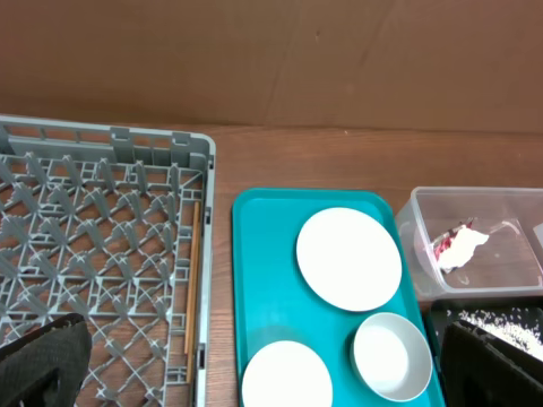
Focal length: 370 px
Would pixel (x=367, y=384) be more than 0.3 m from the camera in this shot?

Yes

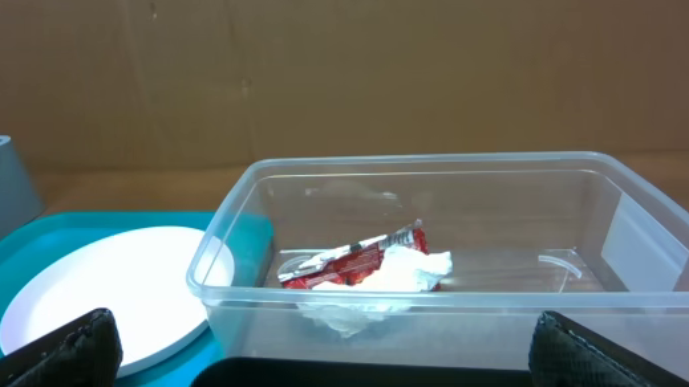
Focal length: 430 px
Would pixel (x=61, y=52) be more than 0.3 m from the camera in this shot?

Yes

